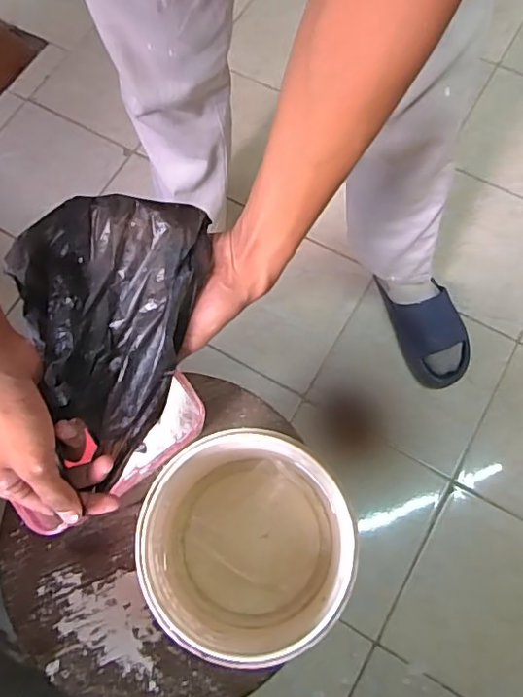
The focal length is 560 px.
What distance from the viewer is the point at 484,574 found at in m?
0.961

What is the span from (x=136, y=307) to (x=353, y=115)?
20.6 cm

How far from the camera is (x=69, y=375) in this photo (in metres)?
0.409

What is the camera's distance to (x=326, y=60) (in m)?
0.311

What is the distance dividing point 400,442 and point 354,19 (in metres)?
0.848

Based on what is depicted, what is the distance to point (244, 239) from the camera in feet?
1.411

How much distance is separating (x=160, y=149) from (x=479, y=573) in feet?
2.854

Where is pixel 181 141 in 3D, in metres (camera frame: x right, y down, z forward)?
(-0.114, -0.296, 0.797)

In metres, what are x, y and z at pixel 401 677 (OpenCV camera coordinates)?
(0.230, 0.540, 0.918)

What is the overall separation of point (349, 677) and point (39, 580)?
607mm

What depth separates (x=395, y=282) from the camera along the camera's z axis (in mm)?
1000

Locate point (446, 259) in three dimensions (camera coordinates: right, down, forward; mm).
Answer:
(373, -179, 1128)

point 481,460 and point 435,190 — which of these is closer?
point 435,190

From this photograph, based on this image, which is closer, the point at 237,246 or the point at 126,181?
the point at 237,246

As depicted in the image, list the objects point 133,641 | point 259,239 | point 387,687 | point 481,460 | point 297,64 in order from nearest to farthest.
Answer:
point 297,64
point 259,239
point 133,641
point 387,687
point 481,460

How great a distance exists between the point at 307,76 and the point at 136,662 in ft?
1.693

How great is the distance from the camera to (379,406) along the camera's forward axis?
3.461ft

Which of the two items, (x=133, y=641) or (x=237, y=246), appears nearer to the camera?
(x=237, y=246)

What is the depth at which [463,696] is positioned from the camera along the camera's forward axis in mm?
903

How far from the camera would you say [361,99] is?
0.313m

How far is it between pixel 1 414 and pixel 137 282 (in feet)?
0.438

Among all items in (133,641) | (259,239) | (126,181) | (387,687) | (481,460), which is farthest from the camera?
(126,181)

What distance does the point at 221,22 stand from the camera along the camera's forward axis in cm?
64.1
